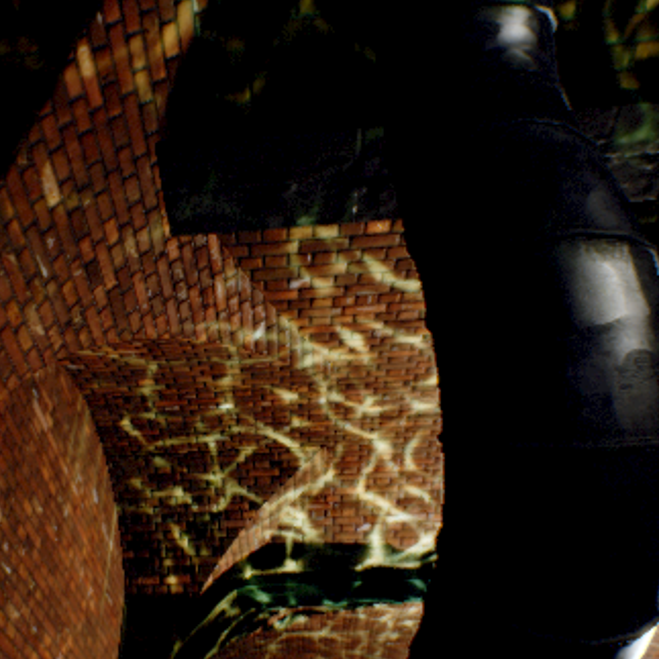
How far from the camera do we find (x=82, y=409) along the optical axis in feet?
17.0

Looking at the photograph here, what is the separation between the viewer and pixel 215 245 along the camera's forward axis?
13.3ft

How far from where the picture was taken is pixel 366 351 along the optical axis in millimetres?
5208

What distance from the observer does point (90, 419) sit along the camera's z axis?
17.7 feet

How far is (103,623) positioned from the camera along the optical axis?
17.1 feet

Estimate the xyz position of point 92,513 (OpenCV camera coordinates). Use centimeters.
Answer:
(-203, 157, 521)

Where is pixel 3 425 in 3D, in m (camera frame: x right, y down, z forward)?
(-1.93, 0.56, 3.56)

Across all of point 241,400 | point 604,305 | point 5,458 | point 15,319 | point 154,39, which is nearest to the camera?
point 604,305

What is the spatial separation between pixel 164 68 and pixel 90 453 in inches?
132

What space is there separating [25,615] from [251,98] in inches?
128

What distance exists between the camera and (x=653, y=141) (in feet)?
12.5

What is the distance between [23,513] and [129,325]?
1360mm

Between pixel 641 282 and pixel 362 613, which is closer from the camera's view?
pixel 641 282

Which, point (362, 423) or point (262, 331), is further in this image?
point (362, 423)

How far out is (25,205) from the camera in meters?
2.84

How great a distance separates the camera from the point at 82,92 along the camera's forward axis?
2.95m

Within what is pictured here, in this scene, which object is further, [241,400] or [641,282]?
[241,400]

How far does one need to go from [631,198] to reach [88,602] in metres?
4.69

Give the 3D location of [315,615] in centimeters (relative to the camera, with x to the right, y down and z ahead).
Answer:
(-21, 374, 825)

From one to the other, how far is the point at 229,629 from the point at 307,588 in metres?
1.18

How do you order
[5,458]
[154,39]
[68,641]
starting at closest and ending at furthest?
[154,39] < [5,458] < [68,641]

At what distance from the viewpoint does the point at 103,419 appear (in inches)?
215

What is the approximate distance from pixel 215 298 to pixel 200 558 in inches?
124
